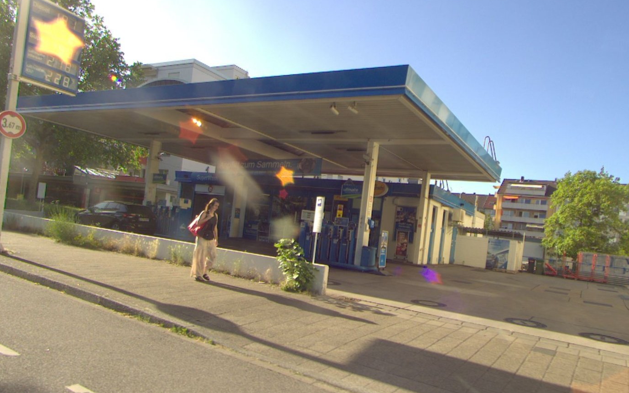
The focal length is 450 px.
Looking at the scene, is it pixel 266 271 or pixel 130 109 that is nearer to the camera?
pixel 266 271

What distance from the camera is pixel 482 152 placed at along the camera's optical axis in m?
18.0

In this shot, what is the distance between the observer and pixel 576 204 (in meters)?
40.6

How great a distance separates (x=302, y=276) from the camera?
9.60 meters

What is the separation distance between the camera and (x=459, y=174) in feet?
68.1

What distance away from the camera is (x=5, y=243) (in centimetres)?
1279

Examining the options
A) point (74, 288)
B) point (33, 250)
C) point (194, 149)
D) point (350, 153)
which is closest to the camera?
point (74, 288)

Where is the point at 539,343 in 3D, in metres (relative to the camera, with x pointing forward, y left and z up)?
(6.88, -3.61, -2.27)

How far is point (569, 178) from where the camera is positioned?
146ft

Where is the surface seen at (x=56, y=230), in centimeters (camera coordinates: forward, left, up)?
(1434, 797, -105)

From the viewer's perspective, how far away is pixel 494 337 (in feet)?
23.3

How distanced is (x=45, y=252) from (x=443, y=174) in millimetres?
16330

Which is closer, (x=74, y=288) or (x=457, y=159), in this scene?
(x=74, y=288)

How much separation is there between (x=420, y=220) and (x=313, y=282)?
12.9 metres

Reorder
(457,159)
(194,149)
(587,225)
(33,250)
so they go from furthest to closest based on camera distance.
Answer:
1. (587,225)
2. (194,149)
3. (457,159)
4. (33,250)

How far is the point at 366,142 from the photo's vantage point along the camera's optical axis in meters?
16.6

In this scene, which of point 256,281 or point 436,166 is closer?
point 256,281

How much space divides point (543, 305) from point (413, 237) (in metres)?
10.8

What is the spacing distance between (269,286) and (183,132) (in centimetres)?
1209

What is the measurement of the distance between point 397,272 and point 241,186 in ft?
45.9

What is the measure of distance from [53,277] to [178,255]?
3821 mm

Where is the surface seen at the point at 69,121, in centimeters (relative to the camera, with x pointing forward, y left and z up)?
(2089, 1082, 314)

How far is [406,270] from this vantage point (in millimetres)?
18237
